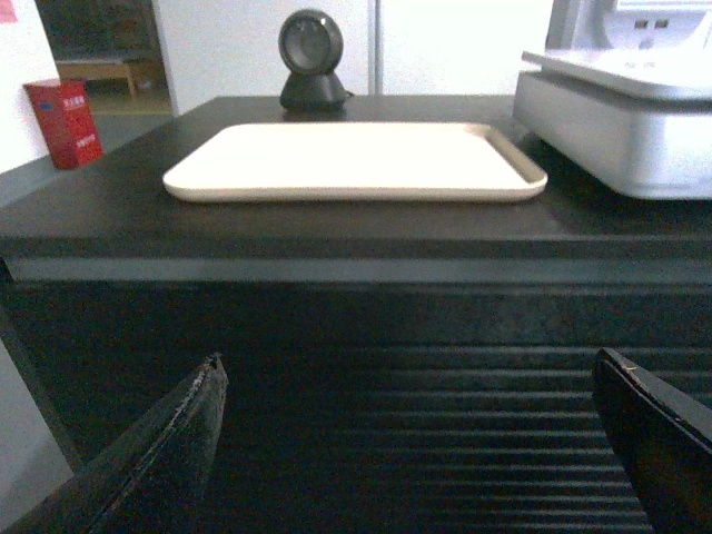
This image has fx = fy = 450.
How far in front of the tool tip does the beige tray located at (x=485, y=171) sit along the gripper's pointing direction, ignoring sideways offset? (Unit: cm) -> 31.9 cm.
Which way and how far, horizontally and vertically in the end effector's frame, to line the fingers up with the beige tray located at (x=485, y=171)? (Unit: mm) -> Right: 99 mm, then down: 53 mm.
